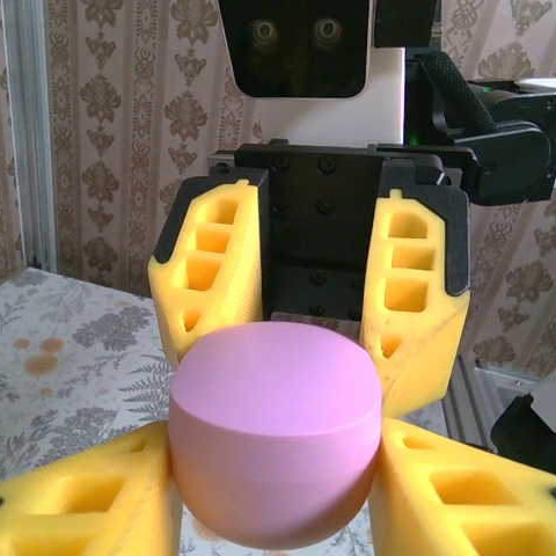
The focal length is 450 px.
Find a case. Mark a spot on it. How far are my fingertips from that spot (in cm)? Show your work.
Where the fingertips would meet: pixel (274, 443), depth: about 9.4 cm
Case: pixel (273, 446), depth: about 6.9 cm
Forward = object depth - fingertip depth = 6.9 - 9.4 = -2.5 cm
Right of the fingertips: about -0.1 cm
Down from the fingertips: about -0.9 cm
Total distance = sqrt(forward^2 + right^2 + down^2) = sqrt((-2.5)^2 + (-0.1)^2 + (-0.9)^2) = 2.7 cm
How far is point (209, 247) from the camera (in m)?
0.13
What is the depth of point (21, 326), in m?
0.64
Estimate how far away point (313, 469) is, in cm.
7.0
